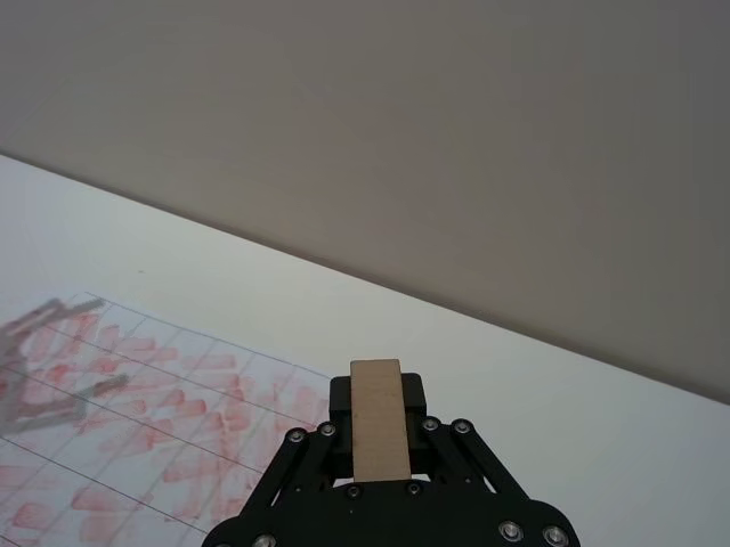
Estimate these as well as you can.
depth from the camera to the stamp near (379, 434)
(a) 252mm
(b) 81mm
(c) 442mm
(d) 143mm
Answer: d
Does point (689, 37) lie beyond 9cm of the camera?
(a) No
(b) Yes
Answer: b
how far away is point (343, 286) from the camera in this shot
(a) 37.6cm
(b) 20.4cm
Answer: a
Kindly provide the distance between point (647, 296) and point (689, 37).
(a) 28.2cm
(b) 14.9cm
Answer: b
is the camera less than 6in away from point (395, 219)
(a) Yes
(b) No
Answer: b
